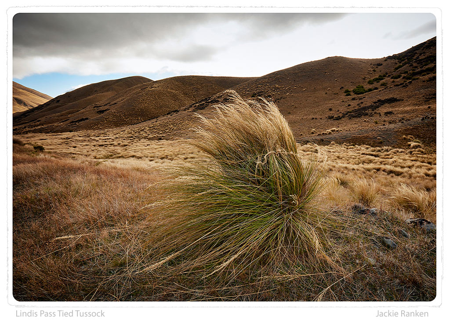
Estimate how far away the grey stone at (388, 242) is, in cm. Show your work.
Endpoints: (381, 238), (396, 247)
Physical span ≈ 15.4 cm
Span in the image = √((396 − 381)² + (247 − 238)²) = 17 px
Focal length ≈ 190 px
Distance from the camera = focal length × physical span / span in the image = 190 × 15.4 / 17 = 172.1 cm
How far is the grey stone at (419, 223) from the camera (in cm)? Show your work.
Endpoints: (407, 219), (435, 230)
Physical span ≈ 30.3 cm
Span in the image = √((435 − 407)² + (230 − 219)²) = 30 px
Distance from the camera = focal length × physical span / span in the image = 190 × 30.3 / 30 = 191.9 cm
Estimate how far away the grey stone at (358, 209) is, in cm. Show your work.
Endpoints: (351, 206), (367, 211)
Physical span ≈ 19.1 cm
Span in the image = √((367 − 351)² + (211 − 206)²) = 17 px
Distance from the camera = focal length × physical span / span in the image = 190 × 19.1 / 17 = 213.5 cm
